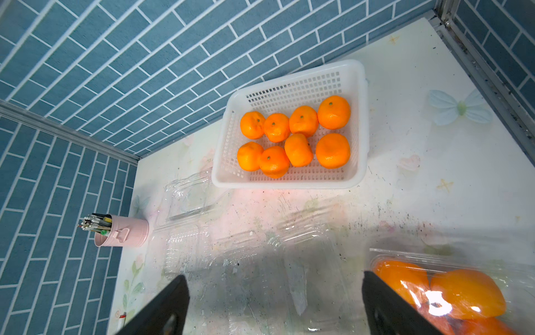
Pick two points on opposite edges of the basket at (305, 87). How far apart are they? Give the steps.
True size ≈ 26.2 cm
Edge pixels: (290, 74), (290, 188)
Size in the image = 188 - 74 = 114 px
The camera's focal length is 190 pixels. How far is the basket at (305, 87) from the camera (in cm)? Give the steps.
Depth = focal length × true size / size in the image = 190 × 26.2 / 114 = 43.7 cm
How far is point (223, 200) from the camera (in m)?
0.576
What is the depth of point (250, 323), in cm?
42.3
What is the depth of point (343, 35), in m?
0.510
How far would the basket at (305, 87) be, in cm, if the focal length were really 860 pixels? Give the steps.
Depth = focal length × true size / size in the image = 860 × 26.2 / 114 = 197.6 cm
